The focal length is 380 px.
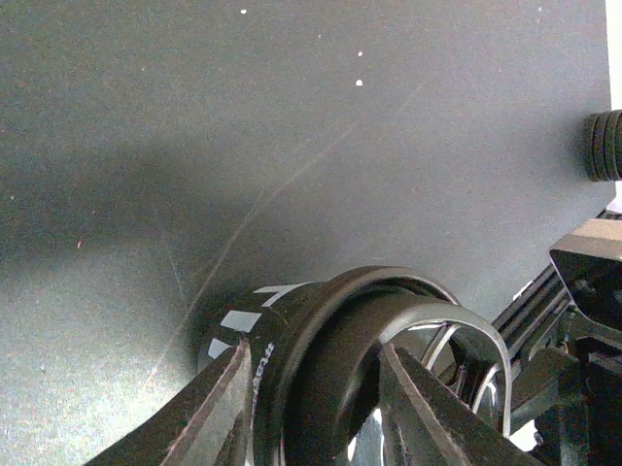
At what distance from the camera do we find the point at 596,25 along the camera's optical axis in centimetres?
47.8

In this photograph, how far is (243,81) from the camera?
184mm

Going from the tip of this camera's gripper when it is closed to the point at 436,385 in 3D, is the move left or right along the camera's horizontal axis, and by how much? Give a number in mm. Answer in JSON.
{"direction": "right", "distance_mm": 22}

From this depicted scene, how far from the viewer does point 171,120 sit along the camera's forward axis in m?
0.164

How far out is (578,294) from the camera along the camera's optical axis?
162 millimetres

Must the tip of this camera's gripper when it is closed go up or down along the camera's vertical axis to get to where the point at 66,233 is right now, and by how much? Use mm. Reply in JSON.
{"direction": "up", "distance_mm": 34}

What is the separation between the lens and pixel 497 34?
32.9 centimetres

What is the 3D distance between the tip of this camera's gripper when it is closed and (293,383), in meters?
0.007

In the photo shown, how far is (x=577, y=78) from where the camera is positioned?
0.448m

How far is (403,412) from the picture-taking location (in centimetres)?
7.1

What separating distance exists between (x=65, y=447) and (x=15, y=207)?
9.2 cm

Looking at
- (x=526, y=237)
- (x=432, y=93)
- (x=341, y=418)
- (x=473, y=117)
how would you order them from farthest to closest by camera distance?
(x=526, y=237)
(x=473, y=117)
(x=432, y=93)
(x=341, y=418)

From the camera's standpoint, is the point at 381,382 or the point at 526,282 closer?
the point at 381,382

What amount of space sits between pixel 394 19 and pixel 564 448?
0.258m

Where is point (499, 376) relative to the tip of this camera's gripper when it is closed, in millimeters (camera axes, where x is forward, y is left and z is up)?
(34, -63, -15)

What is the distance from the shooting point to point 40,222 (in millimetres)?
137

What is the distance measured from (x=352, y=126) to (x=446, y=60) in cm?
11.7

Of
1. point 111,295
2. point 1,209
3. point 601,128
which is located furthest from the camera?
point 601,128

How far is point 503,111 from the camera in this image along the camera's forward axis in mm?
342

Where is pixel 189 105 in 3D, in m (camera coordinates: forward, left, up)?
(0.169, 0.055, 0.058)

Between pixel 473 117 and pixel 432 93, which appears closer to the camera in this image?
pixel 432 93

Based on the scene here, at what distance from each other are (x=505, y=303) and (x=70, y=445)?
1.155ft

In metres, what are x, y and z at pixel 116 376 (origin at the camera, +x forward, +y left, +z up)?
(0.155, 0.080, -0.057)

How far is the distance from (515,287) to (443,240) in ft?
0.447

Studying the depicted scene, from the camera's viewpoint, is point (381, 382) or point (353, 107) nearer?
point (381, 382)

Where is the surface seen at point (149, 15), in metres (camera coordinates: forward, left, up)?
(0.157, 0.068, 0.092)

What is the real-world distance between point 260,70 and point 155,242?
0.099 meters
